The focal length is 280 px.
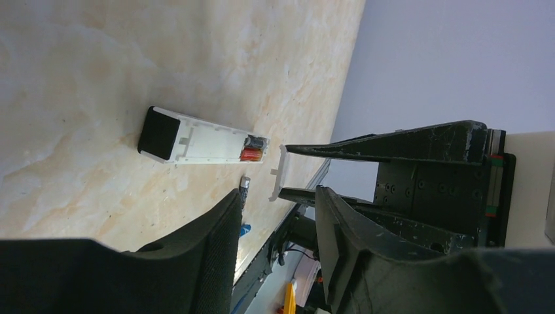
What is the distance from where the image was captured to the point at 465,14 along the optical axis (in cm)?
58.8

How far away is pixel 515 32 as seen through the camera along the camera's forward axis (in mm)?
567

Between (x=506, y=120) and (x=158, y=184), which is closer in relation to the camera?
(x=158, y=184)

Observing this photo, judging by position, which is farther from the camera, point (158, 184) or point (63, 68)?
point (158, 184)

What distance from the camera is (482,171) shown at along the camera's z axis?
0.136 meters

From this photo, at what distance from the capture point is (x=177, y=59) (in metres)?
0.171

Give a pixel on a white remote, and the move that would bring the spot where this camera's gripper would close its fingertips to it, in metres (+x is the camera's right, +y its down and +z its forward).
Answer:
(196, 140), offset (-0.053, -0.029, 0.027)

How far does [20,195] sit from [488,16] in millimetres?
766

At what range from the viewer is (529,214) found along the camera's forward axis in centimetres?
12.4

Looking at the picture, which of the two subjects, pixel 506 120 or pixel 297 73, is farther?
pixel 506 120

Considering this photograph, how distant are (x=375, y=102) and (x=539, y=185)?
2.126 feet

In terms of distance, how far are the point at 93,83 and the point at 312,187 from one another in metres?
0.638

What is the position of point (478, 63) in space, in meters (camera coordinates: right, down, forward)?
(0.429, -0.206, 0.612)

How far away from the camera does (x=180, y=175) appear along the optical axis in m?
0.214

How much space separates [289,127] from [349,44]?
0.299 m

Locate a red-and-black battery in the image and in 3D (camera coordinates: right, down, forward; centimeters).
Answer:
(251, 155), at (-2.9, -0.2, 26.6)

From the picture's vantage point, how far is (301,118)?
0.452 meters

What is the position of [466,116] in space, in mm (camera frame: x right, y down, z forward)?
(436, -96, 661)

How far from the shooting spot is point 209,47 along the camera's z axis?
0.639 ft
